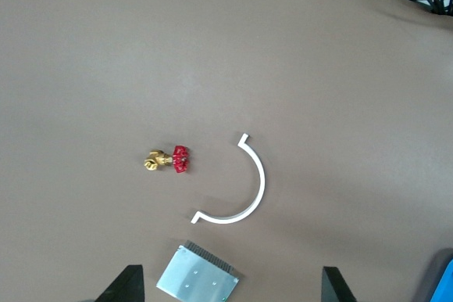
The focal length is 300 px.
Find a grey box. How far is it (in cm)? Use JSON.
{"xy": [197, 282], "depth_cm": 57.9}
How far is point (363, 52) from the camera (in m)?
0.557
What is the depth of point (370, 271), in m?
0.605
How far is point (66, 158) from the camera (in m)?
0.593
